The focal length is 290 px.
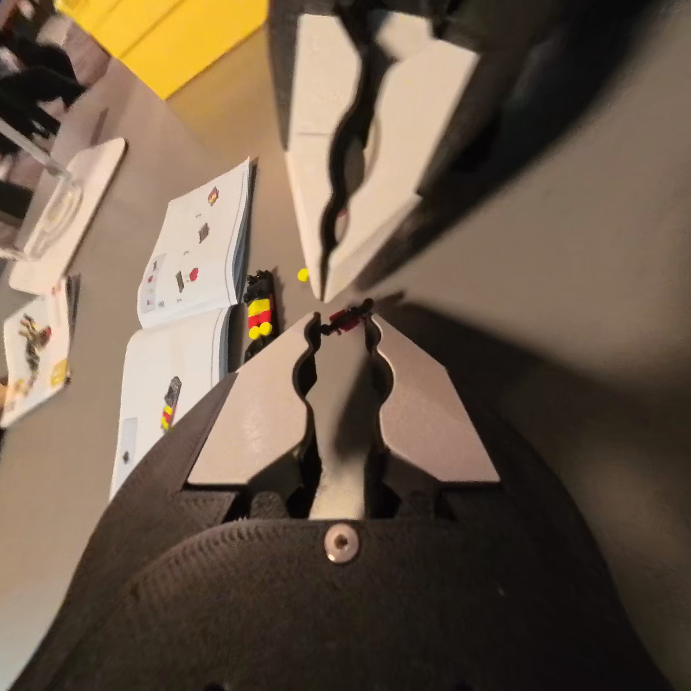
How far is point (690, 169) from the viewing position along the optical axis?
117mm

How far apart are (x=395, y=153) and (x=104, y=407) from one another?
279mm

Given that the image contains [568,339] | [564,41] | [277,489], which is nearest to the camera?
[277,489]

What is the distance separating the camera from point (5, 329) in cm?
33.2

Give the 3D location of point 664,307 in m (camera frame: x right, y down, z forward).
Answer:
(0.120, -0.014, 0.108)

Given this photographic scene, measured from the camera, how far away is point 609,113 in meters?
0.137

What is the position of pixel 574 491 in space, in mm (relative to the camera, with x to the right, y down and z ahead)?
(82, 52, 104)

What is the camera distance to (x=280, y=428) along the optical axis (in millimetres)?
76

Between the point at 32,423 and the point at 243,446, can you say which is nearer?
the point at 243,446

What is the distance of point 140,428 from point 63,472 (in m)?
0.101

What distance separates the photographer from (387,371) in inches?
3.93

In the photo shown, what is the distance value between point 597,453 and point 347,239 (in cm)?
12.5

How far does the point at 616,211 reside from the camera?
12.4 cm

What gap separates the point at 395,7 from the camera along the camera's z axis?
0.100m

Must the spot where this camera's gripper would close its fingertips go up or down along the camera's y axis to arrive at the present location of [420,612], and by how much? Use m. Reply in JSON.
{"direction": "down", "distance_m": 0.054}

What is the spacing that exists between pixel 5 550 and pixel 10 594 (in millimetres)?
37

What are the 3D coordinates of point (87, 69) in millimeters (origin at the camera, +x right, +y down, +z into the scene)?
(-2752, -2944, 3098)

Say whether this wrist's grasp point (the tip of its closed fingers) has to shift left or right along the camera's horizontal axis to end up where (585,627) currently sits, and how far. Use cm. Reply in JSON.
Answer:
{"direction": "right", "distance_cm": 3.4}

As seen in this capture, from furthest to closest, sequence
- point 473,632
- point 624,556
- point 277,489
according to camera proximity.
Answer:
point 624,556
point 277,489
point 473,632

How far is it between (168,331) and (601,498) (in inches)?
10.07

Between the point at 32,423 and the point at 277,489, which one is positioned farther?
the point at 32,423

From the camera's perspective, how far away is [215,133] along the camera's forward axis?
11.42 inches

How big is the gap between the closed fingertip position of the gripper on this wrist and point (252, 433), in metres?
0.090

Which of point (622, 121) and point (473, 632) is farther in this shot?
point (622, 121)

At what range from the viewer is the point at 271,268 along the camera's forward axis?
20.3 centimetres

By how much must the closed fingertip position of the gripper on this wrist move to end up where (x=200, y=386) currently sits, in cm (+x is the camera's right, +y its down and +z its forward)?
(-9.3, 4.1, 3.3)
